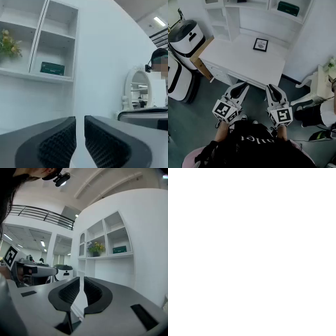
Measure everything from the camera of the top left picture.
(1) Check whether the distance from the camera to the surface at (111, 38) exceeds 300cm. True or false?
Solution: false
(2) Looking at this photo, is the green pack at (53, 69) or the surface at (146, 78) farther from where the picture was taken?
Solution: the surface at (146, 78)
(3) Next: the surface at (139, 102) or the surface at (46, 53), which is closer to the camera?
Solution: the surface at (46, 53)
